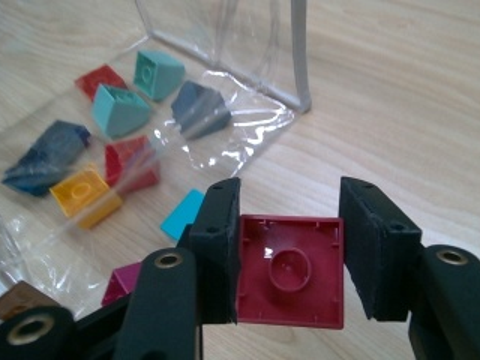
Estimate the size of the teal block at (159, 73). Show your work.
Actual size ≈ 4.2 cm
Endpoints: (159, 51), (159, 99)
Size in pixels = 99 − 51 = 48 px
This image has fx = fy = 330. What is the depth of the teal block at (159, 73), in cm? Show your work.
Depth = focal length × actual size / size in pixels = 330 × 4.2 / 48 = 28.9 cm
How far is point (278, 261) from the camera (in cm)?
9.3
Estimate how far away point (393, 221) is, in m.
0.075
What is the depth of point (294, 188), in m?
0.233
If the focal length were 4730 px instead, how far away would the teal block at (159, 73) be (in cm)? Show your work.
Depth = focal length × actual size / size in pixels = 4730 × 4.2 / 48 = 413.9 cm
